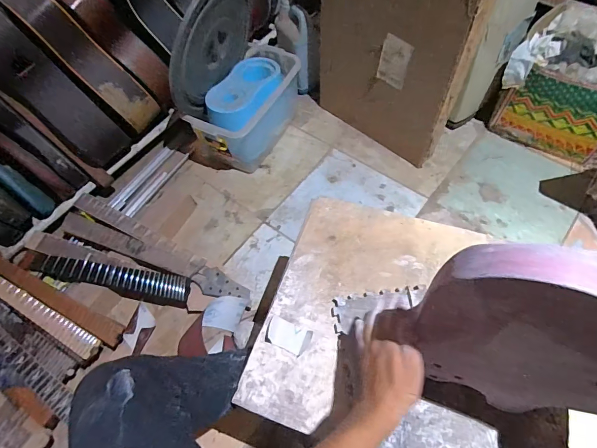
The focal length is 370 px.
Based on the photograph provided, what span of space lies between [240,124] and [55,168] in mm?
597

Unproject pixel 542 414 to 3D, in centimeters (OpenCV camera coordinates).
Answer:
(37.0, 29.1, 55.0)

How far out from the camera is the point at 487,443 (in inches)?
21.06

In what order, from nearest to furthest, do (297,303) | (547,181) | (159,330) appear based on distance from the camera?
(297,303), (159,330), (547,181)

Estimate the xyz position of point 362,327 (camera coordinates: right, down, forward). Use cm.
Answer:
(9.7, 15.8, 55.4)

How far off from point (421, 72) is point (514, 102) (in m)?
0.38

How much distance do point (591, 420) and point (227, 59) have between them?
147.9cm

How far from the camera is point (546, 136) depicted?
1.22 metres

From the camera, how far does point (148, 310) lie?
3.505 ft

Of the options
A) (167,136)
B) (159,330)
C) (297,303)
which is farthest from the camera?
(167,136)

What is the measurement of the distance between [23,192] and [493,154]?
60.74 inches

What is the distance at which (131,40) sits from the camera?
3.849 ft

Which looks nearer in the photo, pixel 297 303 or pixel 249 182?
pixel 297 303

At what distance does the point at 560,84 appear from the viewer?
1071 mm

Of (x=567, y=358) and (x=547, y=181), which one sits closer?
(x=567, y=358)

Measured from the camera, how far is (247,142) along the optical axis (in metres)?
1.23

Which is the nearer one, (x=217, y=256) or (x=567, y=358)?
(x=567, y=358)

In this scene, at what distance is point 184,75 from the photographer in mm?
1065

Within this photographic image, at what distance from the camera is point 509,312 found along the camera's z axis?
13.21 inches

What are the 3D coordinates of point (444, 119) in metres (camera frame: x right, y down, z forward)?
(0.443, -0.315, 1.122)

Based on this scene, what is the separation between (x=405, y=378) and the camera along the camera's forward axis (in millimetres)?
453

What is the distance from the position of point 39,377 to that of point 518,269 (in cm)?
110.8

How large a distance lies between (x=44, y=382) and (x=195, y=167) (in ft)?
2.64
